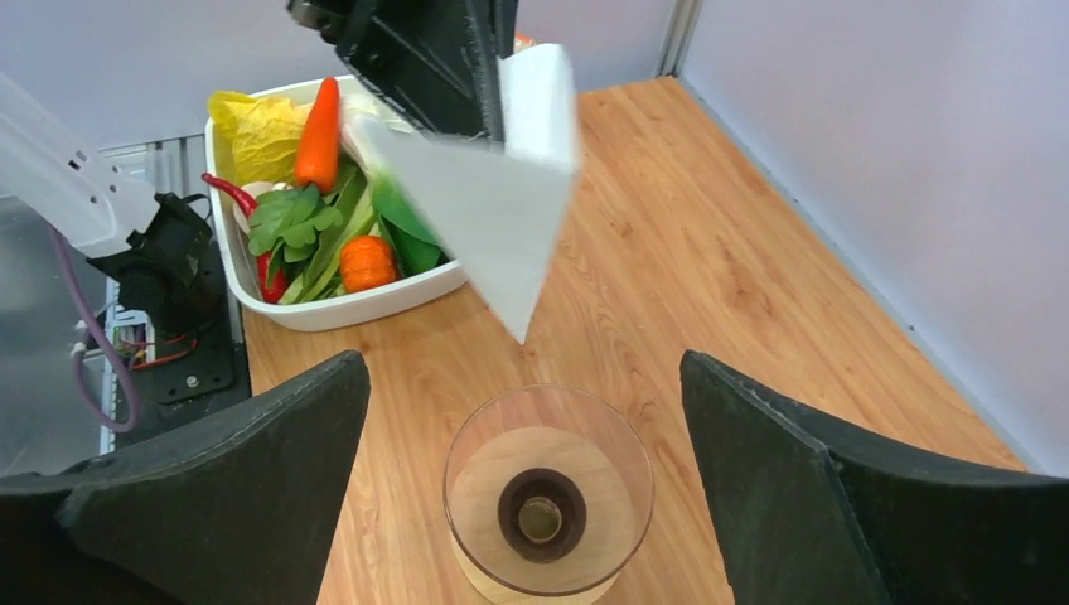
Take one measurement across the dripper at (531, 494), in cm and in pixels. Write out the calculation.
Actual size ~ 13.5 cm
Edges: (444, 494), (652, 494)
Size in the image = 652 - 444 = 208 px
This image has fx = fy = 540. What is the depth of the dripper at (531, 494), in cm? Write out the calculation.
Depth = focal length * actual size / size in the image = 540 * 13.5 / 208 = 35.0 cm
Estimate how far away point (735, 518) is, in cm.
11.4
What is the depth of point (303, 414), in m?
0.107
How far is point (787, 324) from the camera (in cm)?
62.8
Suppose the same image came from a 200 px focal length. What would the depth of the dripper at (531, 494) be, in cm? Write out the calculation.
Depth = focal length * actual size / size in the image = 200 * 13.5 / 208 = 13.0 cm
